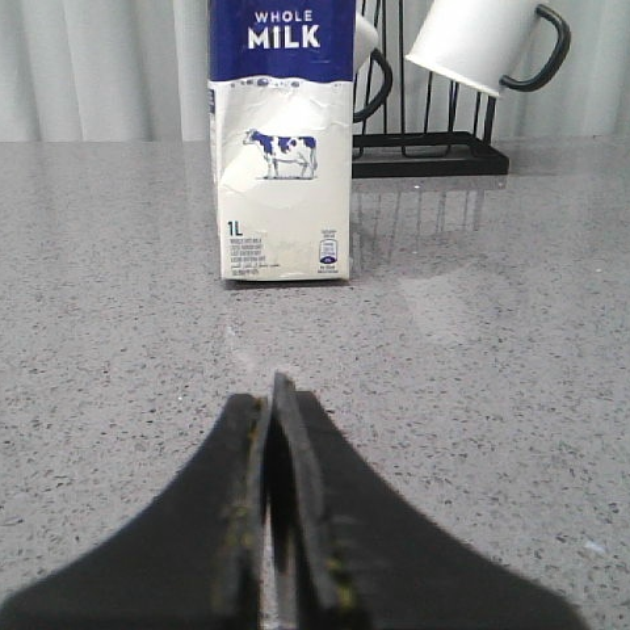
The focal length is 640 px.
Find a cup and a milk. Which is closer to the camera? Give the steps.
Cup: pixel (470, 42), depth ≈ 51.7 cm
Milk: pixel (281, 53), depth ≈ 32.2 cm
Compare the depths: 32.2 < 51.7
Closer: milk
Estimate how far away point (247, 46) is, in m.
0.32
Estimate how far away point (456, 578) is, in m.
0.06
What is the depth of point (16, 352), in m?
0.31
